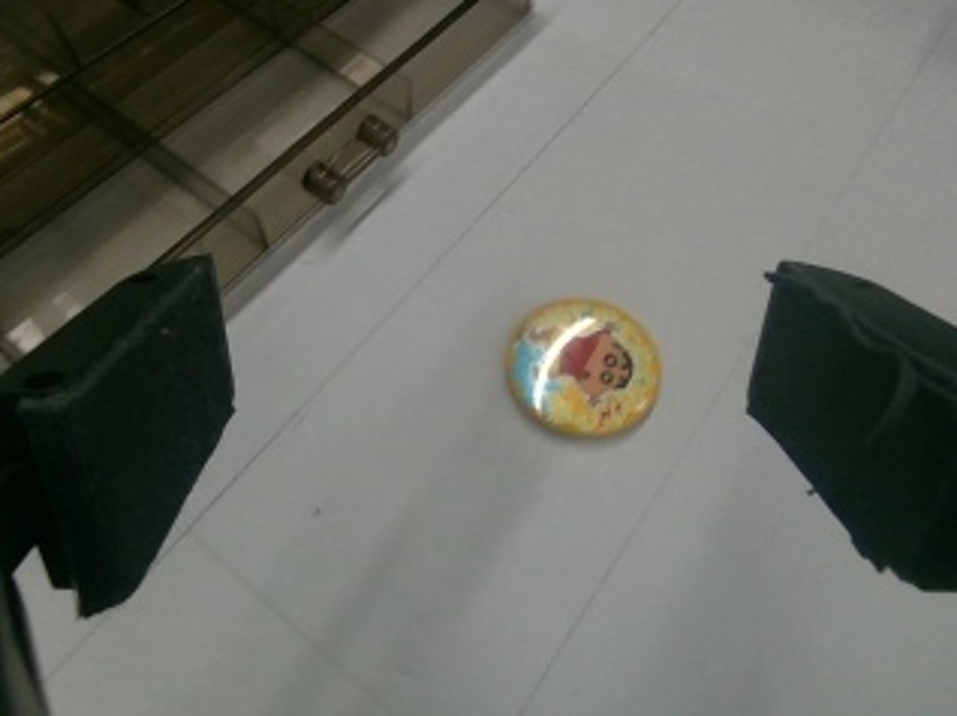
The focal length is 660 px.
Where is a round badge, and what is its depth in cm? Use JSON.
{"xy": [582, 362], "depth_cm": 18.5}
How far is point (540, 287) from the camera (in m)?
0.20
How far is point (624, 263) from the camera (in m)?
0.21
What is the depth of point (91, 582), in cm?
7.1
